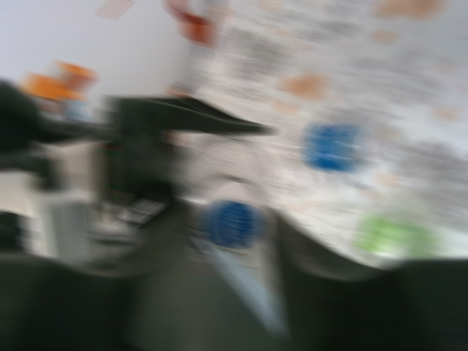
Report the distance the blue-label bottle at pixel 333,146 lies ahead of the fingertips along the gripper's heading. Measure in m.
0.174 metres
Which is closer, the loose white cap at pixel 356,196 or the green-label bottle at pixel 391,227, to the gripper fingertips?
The green-label bottle
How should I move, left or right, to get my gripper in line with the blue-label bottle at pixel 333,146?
Right
